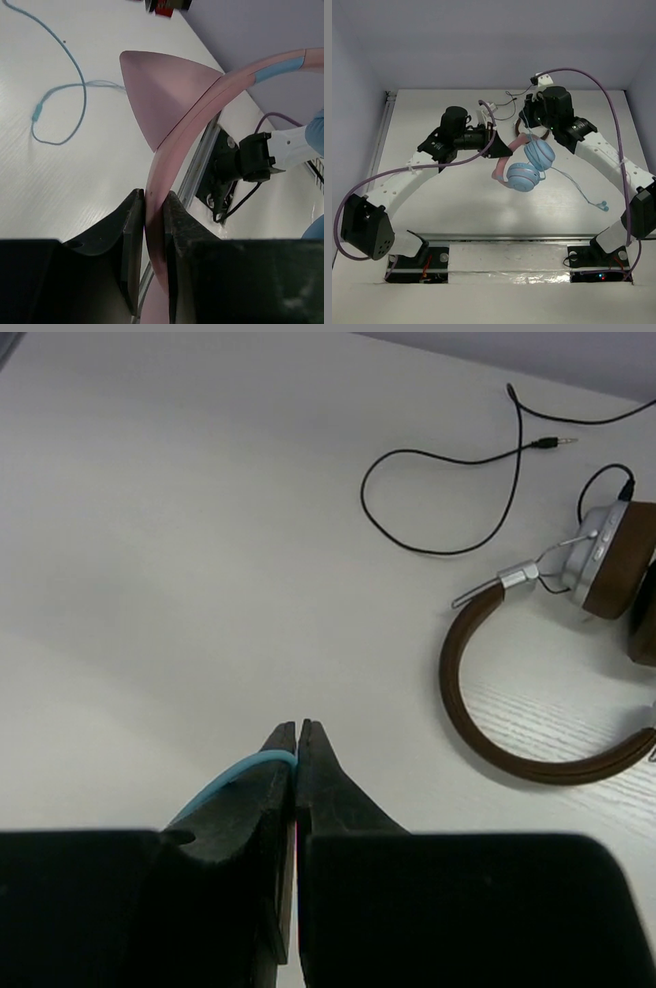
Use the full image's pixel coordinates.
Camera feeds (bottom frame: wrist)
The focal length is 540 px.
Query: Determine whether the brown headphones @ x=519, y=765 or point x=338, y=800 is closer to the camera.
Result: point x=338, y=800
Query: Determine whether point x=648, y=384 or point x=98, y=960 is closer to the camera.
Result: point x=98, y=960
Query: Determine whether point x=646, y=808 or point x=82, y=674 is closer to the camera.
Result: point x=646, y=808
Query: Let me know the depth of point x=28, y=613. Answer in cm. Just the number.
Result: 48.6
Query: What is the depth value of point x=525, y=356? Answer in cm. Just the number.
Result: 44.9
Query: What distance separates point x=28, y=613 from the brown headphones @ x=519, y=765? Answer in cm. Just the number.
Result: 43.6
